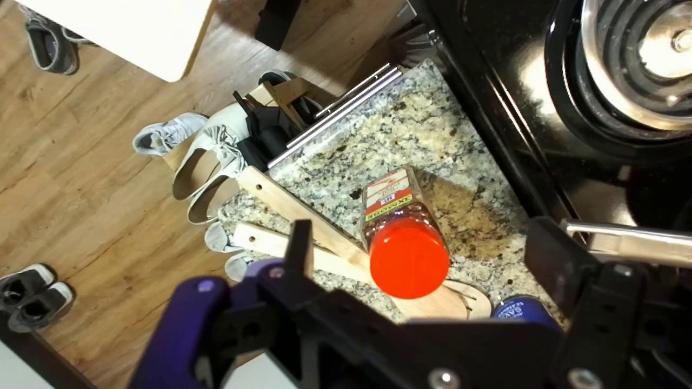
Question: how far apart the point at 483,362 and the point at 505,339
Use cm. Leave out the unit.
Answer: 1.1

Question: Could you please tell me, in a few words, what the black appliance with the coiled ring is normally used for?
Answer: Cooking and heating food.

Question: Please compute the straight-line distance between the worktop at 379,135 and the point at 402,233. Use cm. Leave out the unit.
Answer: 15.0

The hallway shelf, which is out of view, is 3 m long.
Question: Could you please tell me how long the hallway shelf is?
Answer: The hallway shelf is 3 m long.

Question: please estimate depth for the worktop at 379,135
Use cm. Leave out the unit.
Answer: 39.4

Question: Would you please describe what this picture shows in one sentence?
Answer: A view from above shows a red-lidded container and wooden utensils on a speckled stone counter beside a black stove with a coil burner, with several shoes on the wood-look floor and dark gripper parts at the bottom edge.

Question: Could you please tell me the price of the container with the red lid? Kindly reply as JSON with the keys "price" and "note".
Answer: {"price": null, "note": "The price can't be told from the photo."}

